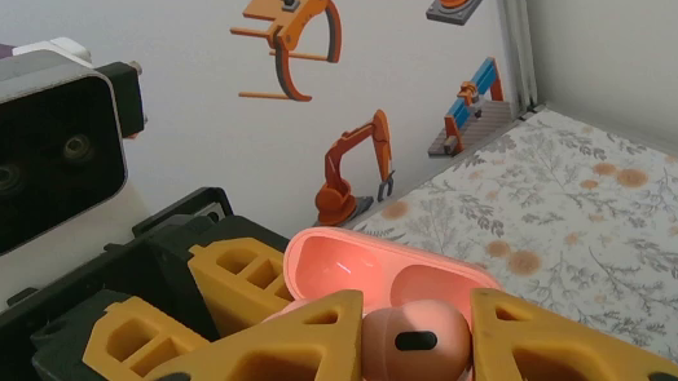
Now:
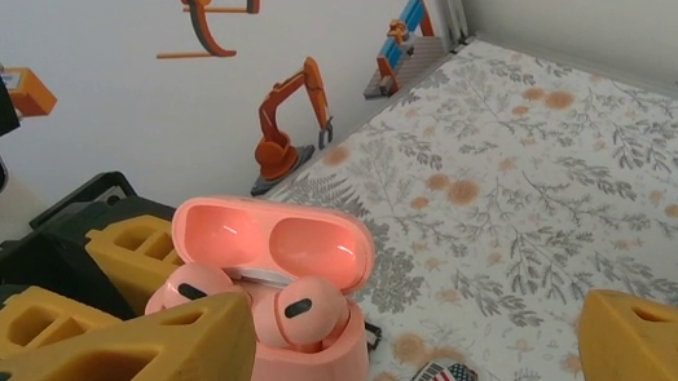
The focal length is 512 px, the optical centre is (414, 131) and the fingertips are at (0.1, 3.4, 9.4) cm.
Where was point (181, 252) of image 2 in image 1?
[291, 285]
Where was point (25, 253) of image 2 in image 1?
[125, 260]
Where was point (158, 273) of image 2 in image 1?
[259, 302]
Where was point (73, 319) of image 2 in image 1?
[171, 340]
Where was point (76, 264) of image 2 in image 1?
[174, 280]
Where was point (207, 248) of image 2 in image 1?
[317, 285]
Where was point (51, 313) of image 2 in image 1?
[150, 329]
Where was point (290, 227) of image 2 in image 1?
[417, 275]
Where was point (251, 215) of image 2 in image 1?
[374, 255]
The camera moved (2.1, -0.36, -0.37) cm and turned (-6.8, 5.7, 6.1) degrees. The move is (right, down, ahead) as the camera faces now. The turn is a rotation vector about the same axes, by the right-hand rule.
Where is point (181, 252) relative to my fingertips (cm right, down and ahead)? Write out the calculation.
Match in image 1: (291, 285)
Lens distortion: small
With the camera's turn undone = (291, 285) rotated by (6.8, -5.7, -6.1) degrees = (254, 239)
Disparity in x = 254 − 181 = 73 px
Pixels from centre = 254 − 414 = -160 px
Depth = (focal length × move right − pixels from centre × move ahead) ÷ disparity = (512 × 2.1 − (-160) × (-0.37)) ÷ 73 = (1075.2 − 59.2) ÷ 73 = 1016 ÷ 73 = 13.9 cm
Right of the camera = (x − centre x) × depth ÷ focal length = (181 − 414) × 13.9 ÷ 512 = -6.3 cm
Down from the camera = (y − centre y) × depth ÷ focal length = (252 − 131) × 13.9 ÷ 512 = 3.3 cm
From the fingertips = (right, down, depth) − fingertips = (-6.3, 3.3, 13.9) − (0.1, 3.4, 9.4) = (-6.4, -0.1, 4.5) cm
Between the fingers? no
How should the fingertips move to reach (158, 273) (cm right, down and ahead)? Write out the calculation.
Match in image 1: (259, 302)
Lens distortion: small
With the camera's turn undone = (259, 302) rotated by (6.8, -5.7, -6.1) degrees = (224, 259)
Disparity in x = 224 − 158 = 66 px
Pixels from centre = 224 − 414 = -190 px
Depth = (focal length × move right − pixels from centre × move ahead) ÷ disparity = (512 × 2.1 − (-190) × (-0.37)) ÷ 66 = (1075.2 − 70.3) ÷ 66 = 1004.9 ÷ 66 = 15.2 cm
Right of the camera = (x − centre x) × depth ÷ focal length = (158 − 414) × 15.2 ÷ 512 = -7.6 cm
Down from the camera = (y − centre y) × depth ÷ focal length = (273 − 131) × 15.2 ÷ 512 = 4.2 cm
From the fingertips = (right, down, depth) − fingertips = (-7.6, 4.2, 15.2) − (0.1, 3.4, 9.4) = (-7.7, 0.8, 5.8) cm
Between the fingers? no
